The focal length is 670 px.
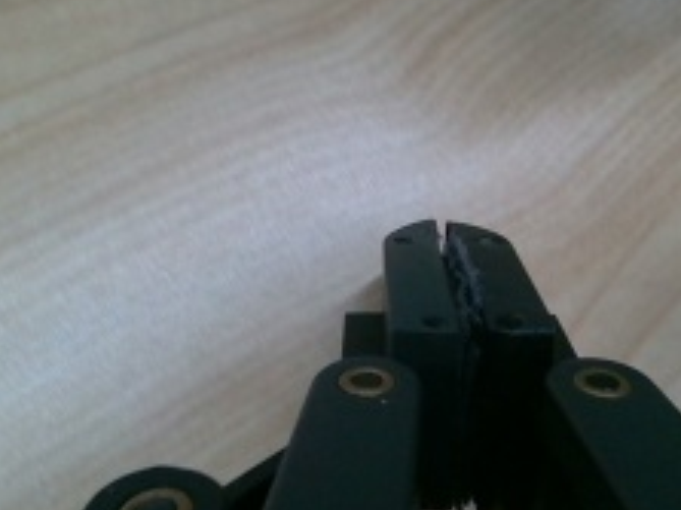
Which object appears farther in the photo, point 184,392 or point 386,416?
point 184,392

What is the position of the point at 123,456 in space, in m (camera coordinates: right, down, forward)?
(-0.033, 0.031, 0.102)

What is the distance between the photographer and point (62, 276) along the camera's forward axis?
0.350ft

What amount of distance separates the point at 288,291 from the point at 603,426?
0.059 m

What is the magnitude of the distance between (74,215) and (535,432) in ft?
0.257

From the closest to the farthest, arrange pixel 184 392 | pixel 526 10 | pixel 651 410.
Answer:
pixel 651 410
pixel 184 392
pixel 526 10

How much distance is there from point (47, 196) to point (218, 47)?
3.8 cm

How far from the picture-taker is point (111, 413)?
0.103 m

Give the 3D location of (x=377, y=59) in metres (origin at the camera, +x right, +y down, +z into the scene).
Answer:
(0.007, -0.036, 0.121)

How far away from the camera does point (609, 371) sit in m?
0.072

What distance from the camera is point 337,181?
115 millimetres

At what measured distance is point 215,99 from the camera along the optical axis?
116 millimetres

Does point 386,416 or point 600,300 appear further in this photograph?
point 600,300

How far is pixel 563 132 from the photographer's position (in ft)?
0.401

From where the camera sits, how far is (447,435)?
78 millimetres

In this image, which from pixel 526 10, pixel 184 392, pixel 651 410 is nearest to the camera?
pixel 651 410

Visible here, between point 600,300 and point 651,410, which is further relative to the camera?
point 600,300

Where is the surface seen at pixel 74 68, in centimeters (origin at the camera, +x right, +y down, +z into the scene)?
(-4.5, -3.1, 11.5)

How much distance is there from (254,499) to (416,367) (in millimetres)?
23

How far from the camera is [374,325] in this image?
9.0 cm

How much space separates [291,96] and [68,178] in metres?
0.040

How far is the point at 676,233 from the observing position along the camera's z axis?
0.120 meters
